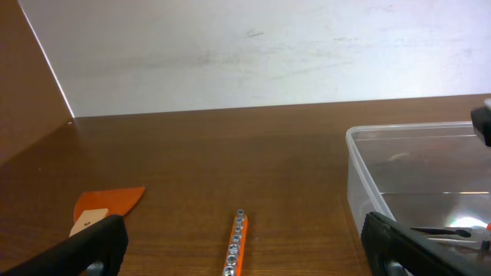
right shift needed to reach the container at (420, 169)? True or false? True
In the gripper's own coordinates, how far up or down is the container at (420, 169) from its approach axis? 10.1 cm down
